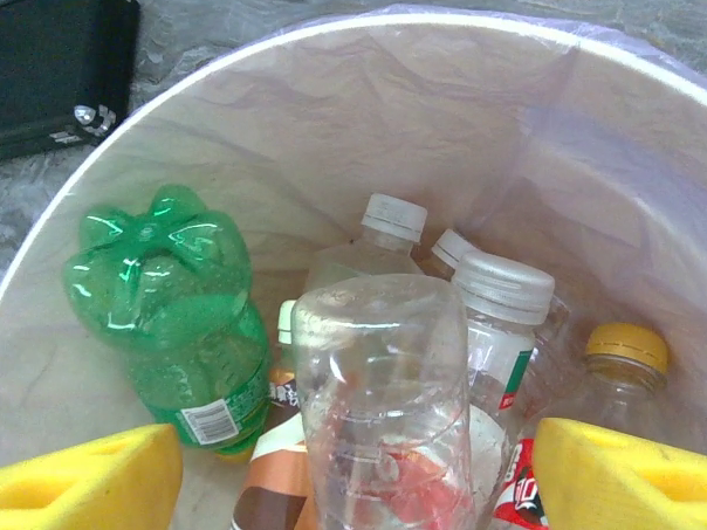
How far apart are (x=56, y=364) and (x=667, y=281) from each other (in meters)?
0.225

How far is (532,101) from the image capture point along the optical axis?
131 millimetres

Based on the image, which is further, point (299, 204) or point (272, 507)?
point (299, 204)

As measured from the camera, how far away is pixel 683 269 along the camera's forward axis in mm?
138

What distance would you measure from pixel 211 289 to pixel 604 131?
0.132m

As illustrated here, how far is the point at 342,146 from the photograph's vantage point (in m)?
0.191

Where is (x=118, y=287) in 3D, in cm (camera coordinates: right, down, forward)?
(-7.6, 0.7, 14.8)

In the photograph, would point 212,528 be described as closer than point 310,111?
No

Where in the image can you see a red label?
[425, 495]

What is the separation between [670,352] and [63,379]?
0.244 m

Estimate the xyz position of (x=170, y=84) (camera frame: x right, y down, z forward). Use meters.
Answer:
(-0.229, -0.225, 0.570)

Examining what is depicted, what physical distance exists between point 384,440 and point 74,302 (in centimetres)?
11.2

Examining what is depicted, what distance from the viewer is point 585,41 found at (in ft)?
0.343

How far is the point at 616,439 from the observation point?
0.079m

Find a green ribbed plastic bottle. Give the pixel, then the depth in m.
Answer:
(170, 305), 0.153 m

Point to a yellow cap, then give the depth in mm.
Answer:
(626, 346), 184 mm

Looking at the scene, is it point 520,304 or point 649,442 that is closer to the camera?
point 649,442

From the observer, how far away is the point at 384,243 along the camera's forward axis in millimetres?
224

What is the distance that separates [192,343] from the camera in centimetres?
16.3

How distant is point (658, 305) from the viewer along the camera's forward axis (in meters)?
0.164
